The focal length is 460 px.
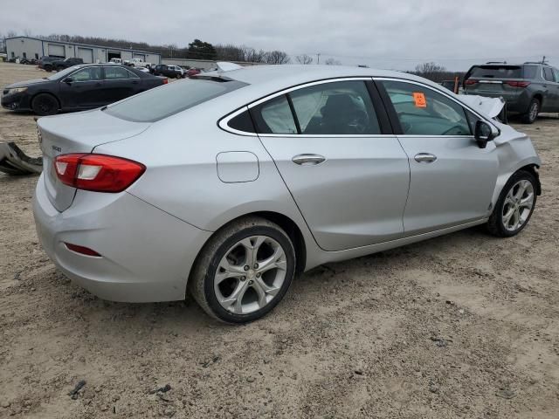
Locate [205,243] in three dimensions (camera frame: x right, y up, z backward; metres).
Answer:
(-0.40, -0.19, -2.51)

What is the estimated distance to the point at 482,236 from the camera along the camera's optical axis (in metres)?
4.38

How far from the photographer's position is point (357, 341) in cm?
269

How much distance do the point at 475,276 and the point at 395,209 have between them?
926 millimetres

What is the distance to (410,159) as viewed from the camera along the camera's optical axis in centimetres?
326

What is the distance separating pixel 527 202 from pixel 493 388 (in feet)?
8.59

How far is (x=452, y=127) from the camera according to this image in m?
3.67

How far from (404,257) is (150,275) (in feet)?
7.42

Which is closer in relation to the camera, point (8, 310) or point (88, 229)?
point (88, 229)

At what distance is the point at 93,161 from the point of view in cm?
228

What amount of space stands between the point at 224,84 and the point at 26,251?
2.18m

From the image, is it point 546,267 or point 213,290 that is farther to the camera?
point 546,267

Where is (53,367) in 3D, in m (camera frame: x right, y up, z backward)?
(-1.18, -0.83, -2.40)

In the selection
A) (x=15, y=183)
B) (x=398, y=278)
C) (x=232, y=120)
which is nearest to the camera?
(x=232, y=120)

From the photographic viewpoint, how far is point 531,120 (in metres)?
13.0

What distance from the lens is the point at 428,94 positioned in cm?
358

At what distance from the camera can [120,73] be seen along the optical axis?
476 inches

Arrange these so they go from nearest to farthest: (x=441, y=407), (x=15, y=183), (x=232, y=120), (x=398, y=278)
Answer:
1. (x=441, y=407)
2. (x=232, y=120)
3. (x=398, y=278)
4. (x=15, y=183)

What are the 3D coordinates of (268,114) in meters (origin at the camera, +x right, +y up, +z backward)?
(-0.07, 0.57, -2.75)

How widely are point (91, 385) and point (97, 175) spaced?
105 cm

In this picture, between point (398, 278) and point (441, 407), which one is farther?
point (398, 278)

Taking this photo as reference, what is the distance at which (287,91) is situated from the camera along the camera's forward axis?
287 cm

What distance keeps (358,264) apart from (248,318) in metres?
1.25
